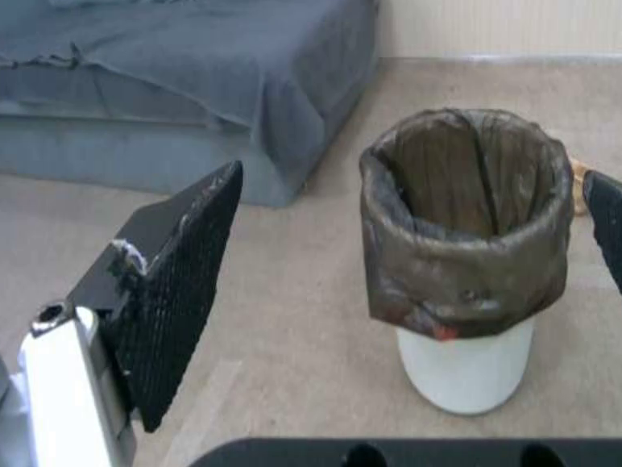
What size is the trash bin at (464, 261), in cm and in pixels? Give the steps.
Physical size ≈ 23.1 cm
Edge pixels: (365, 263), (566, 259)
Apparent size = √((566 − 365)² + (263 − 259)²) = 201 px
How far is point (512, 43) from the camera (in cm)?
137.8
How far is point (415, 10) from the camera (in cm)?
142.5
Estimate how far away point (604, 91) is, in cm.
114.4
